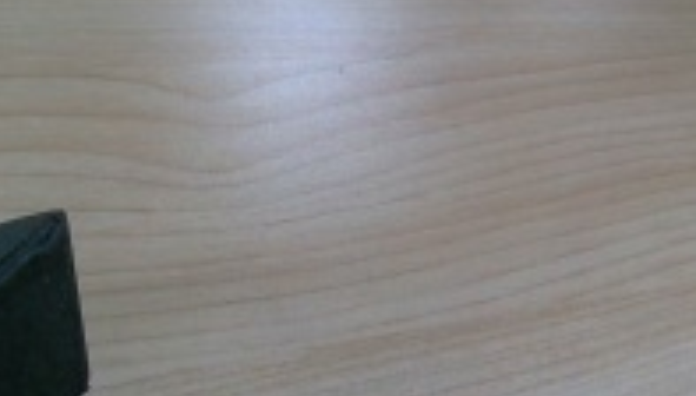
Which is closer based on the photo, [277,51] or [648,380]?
[648,380]

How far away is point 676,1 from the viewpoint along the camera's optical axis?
259 millimetres

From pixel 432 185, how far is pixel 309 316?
48mm

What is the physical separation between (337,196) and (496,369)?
5.2 cm

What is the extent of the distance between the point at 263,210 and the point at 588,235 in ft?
0.240

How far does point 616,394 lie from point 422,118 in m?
0.083

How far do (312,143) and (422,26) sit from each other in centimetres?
6.3

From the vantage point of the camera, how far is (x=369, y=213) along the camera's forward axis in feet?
0.547

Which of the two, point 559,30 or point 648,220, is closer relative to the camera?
point 648,220

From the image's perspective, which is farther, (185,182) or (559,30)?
(559,30)

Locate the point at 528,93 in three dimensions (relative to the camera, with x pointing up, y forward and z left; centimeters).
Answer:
(2.8, 20.7, -4.9)

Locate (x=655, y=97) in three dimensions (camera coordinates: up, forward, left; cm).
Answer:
(2.9, 21.5, -8.8)

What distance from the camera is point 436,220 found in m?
0.168

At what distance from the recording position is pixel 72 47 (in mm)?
192

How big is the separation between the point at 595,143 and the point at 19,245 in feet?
0.501

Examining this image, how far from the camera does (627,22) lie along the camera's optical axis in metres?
0.243

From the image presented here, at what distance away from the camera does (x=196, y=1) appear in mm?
214

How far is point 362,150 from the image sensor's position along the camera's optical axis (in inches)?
7.13

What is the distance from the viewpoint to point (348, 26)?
0.712ft

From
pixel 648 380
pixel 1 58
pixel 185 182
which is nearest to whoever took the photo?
pixel 648 380

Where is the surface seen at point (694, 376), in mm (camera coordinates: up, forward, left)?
(-35, 148, -69)

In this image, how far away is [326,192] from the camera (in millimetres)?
170

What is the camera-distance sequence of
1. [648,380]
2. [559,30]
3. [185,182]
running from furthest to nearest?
[559,30], [185,182], [648,380]
